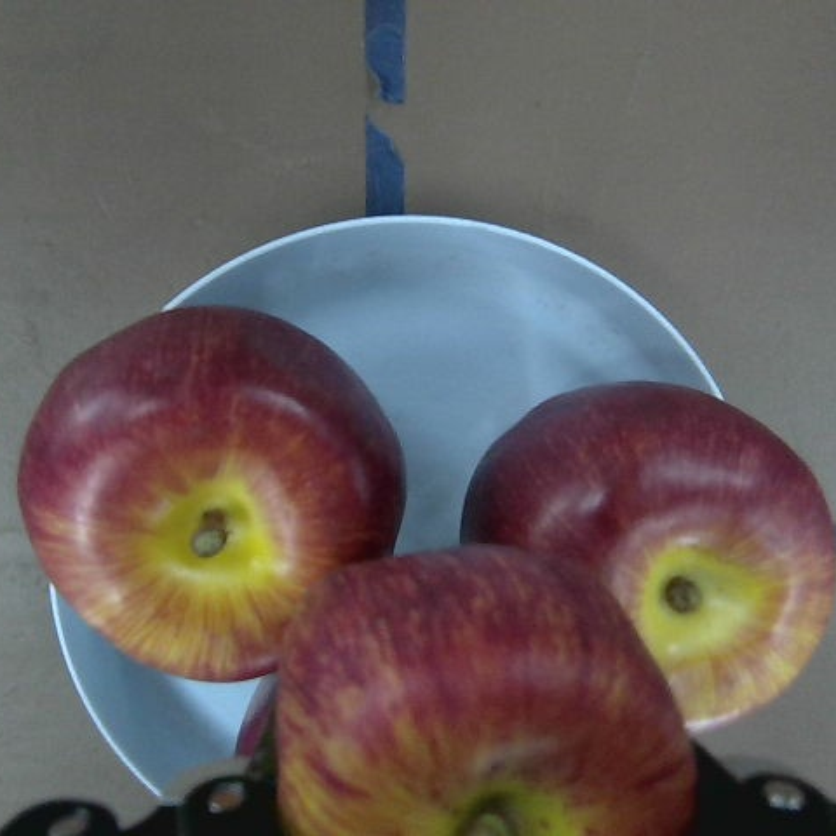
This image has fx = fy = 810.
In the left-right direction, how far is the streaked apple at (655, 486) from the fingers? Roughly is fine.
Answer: 4 cm right
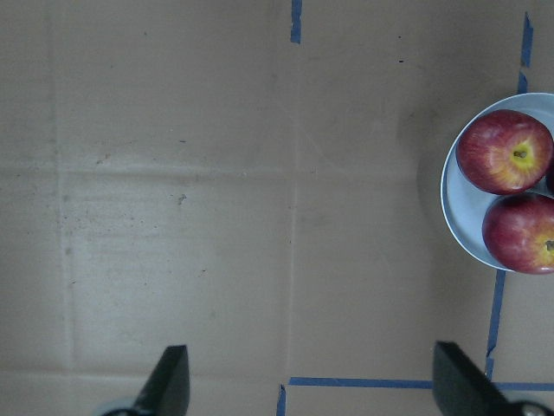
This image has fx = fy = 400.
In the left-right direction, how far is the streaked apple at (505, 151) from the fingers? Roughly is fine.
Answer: 19 cm right
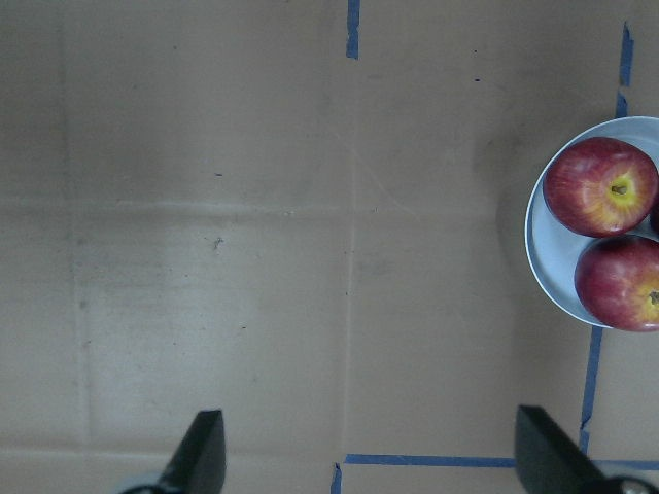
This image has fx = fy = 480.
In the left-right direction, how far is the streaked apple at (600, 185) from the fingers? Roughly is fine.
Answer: 19 cm right
